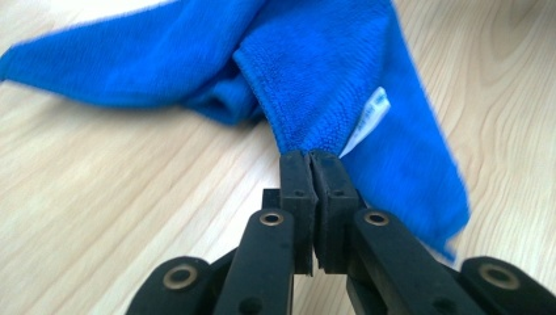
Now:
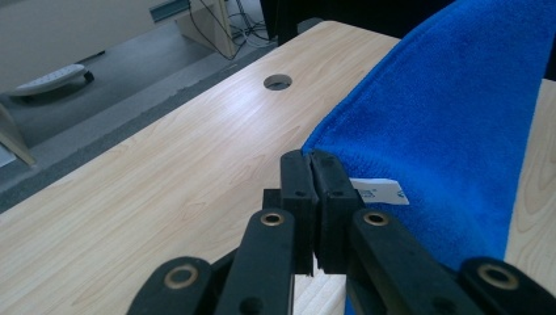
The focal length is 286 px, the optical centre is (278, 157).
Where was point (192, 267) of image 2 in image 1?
on the gripper
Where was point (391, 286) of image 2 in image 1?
on the gripper
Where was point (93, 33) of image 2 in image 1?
out of view
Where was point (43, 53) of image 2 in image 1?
out of view
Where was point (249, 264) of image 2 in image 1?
on the gripper
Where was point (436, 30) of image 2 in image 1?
out of view
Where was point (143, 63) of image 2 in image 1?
out of view
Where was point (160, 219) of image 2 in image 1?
out of view
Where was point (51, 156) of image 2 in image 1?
out of view
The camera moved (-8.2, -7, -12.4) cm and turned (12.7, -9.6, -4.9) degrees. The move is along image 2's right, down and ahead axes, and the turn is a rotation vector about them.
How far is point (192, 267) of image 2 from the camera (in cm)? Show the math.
Match in image 1: it moves with the camera, so can't triangulate
Depth by eye: about 6.0 cm
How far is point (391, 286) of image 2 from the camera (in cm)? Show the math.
Match in image 1: it moves with the camera, so can't triangulate
Depth by eye: about 5.2 cm
